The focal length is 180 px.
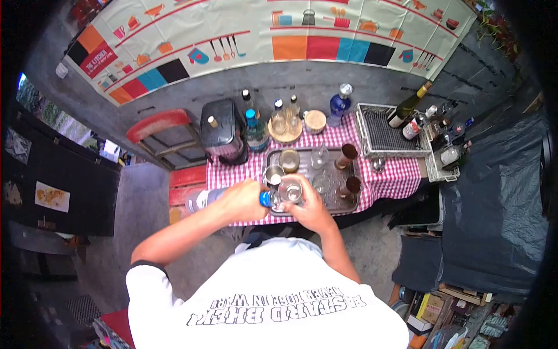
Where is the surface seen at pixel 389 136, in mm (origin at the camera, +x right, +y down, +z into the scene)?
(561, -197, 776)

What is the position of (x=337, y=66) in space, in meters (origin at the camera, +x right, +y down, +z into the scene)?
(0.210, -0.396, 0.538)

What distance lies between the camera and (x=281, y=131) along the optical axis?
2.614 ft

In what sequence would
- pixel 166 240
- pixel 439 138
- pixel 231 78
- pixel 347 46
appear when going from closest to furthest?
pixel 166 240 < pixel 347 46 < pixel 231 78 < pixel 439 138

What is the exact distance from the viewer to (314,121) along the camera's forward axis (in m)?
0.780

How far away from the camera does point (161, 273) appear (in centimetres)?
24.6

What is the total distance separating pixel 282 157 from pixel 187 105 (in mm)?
495

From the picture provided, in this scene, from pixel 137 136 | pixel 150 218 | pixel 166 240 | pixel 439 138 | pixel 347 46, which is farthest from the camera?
pixel 150 218

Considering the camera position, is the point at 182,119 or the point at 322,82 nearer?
the point at 322,82

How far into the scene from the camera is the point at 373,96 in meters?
0.700

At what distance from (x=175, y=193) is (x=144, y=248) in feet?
3.011

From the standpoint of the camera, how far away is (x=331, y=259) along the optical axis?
368 millimetres

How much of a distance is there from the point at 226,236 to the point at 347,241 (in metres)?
1.005

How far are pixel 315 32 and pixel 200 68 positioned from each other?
39.8cm

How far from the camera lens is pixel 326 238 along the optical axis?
1.183 ft

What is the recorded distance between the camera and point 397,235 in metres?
1.315

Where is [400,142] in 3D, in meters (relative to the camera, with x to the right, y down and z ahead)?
(0.633, -0.171, 0.771)

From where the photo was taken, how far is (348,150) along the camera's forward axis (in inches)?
24.93

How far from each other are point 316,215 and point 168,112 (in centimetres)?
77.9

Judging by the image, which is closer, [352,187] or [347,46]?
[347,46]

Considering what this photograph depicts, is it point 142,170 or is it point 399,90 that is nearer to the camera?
point 399,90

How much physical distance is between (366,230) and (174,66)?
1674mm

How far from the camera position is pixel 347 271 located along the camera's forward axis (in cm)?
36.1
